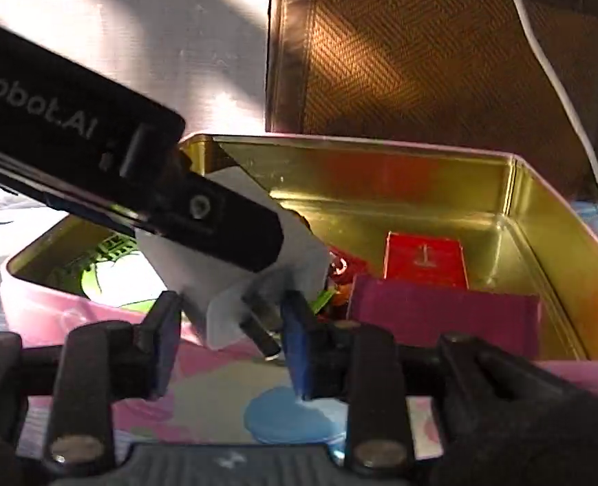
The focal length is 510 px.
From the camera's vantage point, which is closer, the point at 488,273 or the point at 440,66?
the point at 488,273

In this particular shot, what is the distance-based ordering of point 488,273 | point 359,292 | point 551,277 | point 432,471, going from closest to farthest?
point 432,471 < point 359,292 < point 551,277 < point 488,273

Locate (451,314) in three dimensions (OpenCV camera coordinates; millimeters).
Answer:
(75, 36, 243)

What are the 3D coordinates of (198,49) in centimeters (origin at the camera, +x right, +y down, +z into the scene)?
(-9.4, -18.3, 45.8)

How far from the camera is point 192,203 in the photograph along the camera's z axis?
0.368 feet

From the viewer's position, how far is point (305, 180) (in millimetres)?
483

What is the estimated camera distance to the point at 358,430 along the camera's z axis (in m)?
0.067

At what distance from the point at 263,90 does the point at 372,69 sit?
0.106m

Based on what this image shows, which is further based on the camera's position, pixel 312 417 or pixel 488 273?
pixel 488 273

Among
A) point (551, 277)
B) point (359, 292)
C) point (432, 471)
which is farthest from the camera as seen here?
point (551, 277)

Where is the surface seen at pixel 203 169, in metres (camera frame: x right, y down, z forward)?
(-0.091, -0.070, 0.483)

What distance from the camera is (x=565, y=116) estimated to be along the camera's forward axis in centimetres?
47.4

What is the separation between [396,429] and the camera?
2.63 inches

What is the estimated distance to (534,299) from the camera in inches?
9.58

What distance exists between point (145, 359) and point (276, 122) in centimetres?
41.0

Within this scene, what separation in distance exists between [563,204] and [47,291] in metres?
0.324

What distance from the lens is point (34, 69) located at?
78mm

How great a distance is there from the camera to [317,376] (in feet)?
0.325

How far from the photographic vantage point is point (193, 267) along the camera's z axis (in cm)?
13.5

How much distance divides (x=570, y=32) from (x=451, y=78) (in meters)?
0.144

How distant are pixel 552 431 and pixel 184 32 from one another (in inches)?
18.57

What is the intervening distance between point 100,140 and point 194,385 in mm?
132
